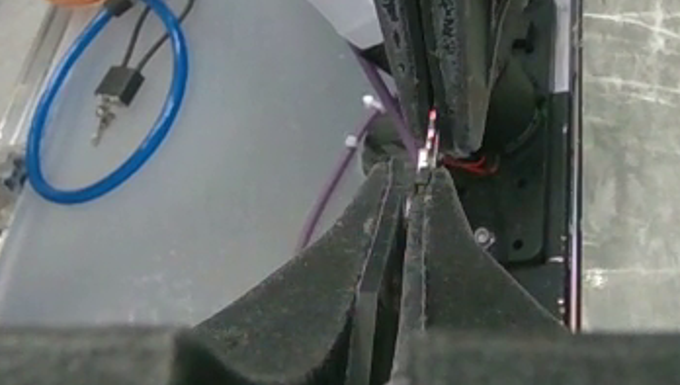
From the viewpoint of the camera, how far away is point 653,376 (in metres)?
0.032

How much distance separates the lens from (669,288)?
445 millimetres

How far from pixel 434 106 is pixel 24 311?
0.620 metres

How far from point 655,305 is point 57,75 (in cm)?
60.5

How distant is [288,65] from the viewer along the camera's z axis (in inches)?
26.94

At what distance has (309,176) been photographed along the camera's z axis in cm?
61.5

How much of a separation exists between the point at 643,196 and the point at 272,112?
0.997 ft

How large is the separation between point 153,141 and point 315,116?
0.155 m

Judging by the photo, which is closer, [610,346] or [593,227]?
[610,346]

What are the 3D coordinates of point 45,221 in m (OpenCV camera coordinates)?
(-0.244, 0.022, 0.754)

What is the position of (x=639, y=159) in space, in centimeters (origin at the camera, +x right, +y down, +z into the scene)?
(17.7, -1.9, 48.7)

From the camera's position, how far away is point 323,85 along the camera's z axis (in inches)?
25.66

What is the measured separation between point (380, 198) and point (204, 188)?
55.3 cm

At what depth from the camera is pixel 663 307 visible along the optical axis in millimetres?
443

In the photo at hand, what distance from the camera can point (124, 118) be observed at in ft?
2.498

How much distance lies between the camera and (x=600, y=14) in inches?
21.58

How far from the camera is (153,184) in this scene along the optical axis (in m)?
0.704

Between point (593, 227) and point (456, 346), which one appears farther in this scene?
point (593, 227)

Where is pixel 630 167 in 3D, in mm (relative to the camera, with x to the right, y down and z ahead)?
(171, -14, 488)

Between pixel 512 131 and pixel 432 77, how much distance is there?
370mm
